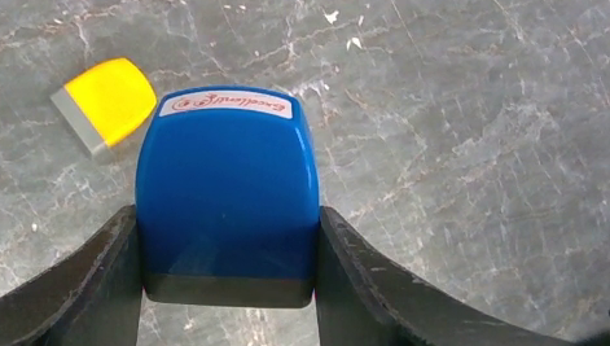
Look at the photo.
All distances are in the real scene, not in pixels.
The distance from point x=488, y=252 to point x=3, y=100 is 33.9 cm.
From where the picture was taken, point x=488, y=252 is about 41.9 cm away.
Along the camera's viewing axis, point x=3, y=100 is 30.6 cm out.
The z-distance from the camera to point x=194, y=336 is 33.2 cm.
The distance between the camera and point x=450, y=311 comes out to 8.5 cm.
